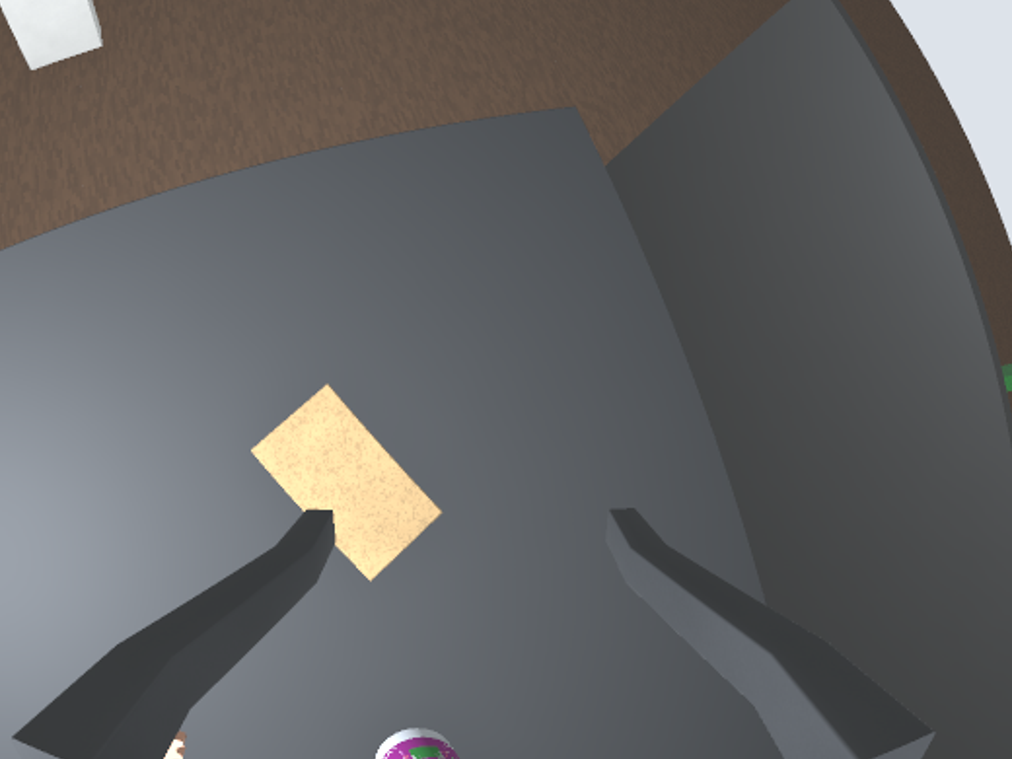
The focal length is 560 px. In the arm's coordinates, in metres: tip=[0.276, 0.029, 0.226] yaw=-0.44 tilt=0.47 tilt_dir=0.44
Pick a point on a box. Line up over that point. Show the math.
Box: at (347, 481)
Going straight down, the gripper lands at: (371, 493)
Error right in the image ≈ -0.015 m
Error up in the image ≈ 0.008 m
Image right, in the arm's axes = (cos(yaw), sin(yaw)) = (cos(-0.44), sin(-0.44)) = (0.905, -0.426)
Image up, in the arm's axes = (-sin(yaw), cos(yaw)) = (0.426, 0.905)
Move = error right × image right + error up × image up = -0.015 × (0.905, -0.426) + 0.008 × (0.426, 0.905) = (-0.010, 0.014) m
Target = tip + move = (0.276, 0.029) + (-0.010, 0.014) = (0.266, 0.043) m
Length of the move = √((-0.010)² + 0.014²) = 0.017 m
Lined up already (within 0.02 m)? 0.017 < 0.02, so yes
